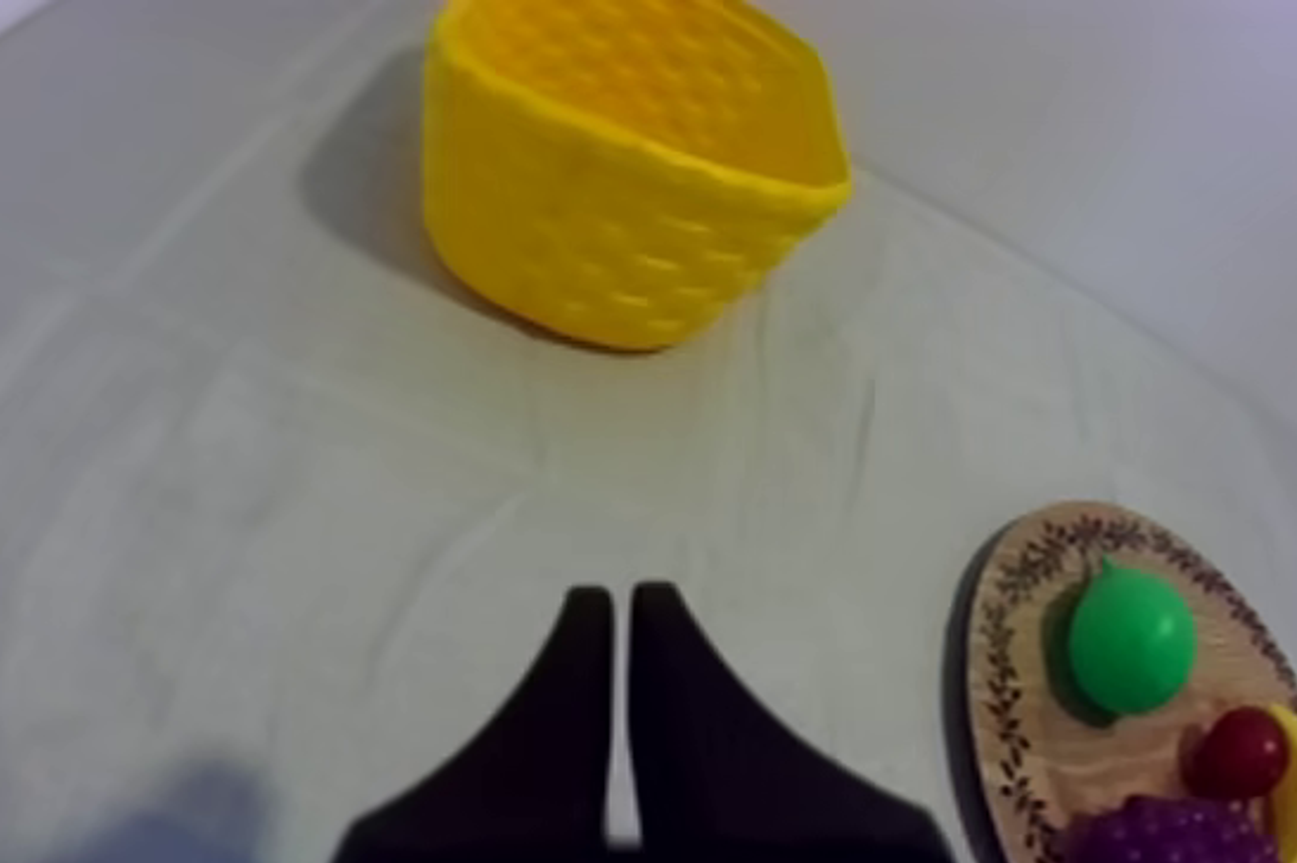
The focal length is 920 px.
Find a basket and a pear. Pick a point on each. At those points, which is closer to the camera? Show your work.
Basket: pixel (634, 169), depth ~ 33.6 cm
Pear: pixel (1129, 643), depth ~ 37.0 cm
Comparison: 33.6 < 37.0
Answer: basket
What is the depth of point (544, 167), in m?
0.346
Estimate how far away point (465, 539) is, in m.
0.345
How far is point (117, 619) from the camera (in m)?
0.271
